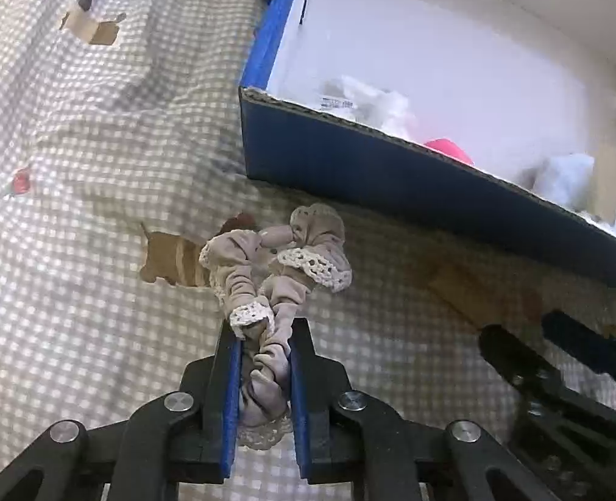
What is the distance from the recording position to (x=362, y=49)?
218 millimetres

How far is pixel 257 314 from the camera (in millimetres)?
104

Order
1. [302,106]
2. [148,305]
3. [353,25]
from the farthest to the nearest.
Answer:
[353,25] → [148,305] → [302,106]

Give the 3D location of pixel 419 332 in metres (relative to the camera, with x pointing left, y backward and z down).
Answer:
(-0.059, -0.188, 0.043)

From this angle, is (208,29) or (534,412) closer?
(534,412)

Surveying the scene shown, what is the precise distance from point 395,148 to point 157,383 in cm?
13.8

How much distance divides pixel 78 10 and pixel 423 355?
1.068 ft

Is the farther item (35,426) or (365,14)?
(365,14)

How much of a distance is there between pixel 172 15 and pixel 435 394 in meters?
0.30

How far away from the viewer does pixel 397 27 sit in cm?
22.3

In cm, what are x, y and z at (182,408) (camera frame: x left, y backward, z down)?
(2.7, -7.5, 3.6)

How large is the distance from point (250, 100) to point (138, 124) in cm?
12.8

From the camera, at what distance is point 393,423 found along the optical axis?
0.07 m

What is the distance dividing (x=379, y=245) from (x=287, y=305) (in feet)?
0.32

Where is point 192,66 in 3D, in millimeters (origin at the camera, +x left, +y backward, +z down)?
(75, -221, -123)

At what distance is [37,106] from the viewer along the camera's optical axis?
0.604 ft

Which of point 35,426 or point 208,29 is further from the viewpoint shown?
point 208,29

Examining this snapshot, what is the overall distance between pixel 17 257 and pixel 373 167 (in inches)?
6.90

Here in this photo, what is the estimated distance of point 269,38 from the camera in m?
0.09

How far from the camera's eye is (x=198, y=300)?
16.4 cm

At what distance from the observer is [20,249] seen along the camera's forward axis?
0.15 meters

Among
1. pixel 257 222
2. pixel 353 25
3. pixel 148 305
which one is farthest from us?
pixel 353 25

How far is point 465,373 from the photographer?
0.18m
